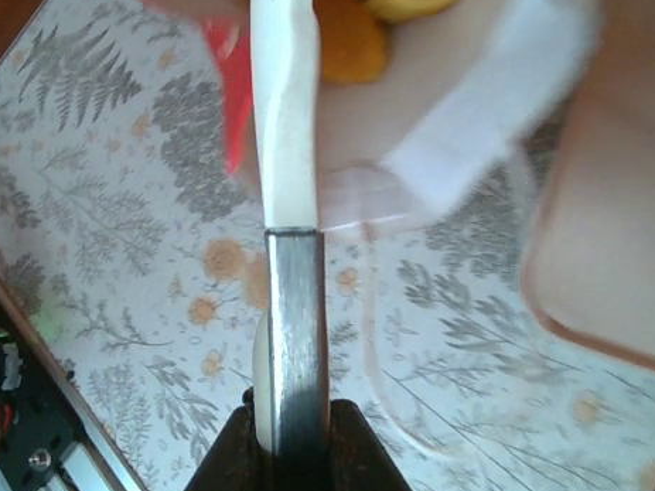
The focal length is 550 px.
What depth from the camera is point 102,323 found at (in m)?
0.40

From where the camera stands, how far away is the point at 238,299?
36.6 centimetres

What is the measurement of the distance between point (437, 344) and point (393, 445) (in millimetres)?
62

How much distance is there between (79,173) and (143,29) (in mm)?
134

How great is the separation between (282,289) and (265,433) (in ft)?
0.07

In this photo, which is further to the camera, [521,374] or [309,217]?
[521,374]

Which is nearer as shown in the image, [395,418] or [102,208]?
[395,418]

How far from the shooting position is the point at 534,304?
304 mm

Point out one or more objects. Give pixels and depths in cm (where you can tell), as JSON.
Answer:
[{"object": "flat beige tray", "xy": [633, 227], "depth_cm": 29.6}, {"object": "bag", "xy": [358, 130]}]

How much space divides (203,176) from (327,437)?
341 millimetres

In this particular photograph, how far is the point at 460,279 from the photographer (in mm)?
322

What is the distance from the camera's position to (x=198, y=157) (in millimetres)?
404

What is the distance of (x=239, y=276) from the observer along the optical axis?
37.0 cm

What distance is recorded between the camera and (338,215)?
0.806 ft

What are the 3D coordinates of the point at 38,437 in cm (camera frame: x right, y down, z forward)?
(-20.9, 14.0, 38.1)

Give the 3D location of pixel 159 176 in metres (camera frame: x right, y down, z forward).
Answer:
(-0.129, -0.053, 0.413)

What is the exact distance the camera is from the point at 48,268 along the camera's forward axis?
0.43 m

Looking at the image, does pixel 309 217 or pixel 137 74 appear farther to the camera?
pixel 137 74
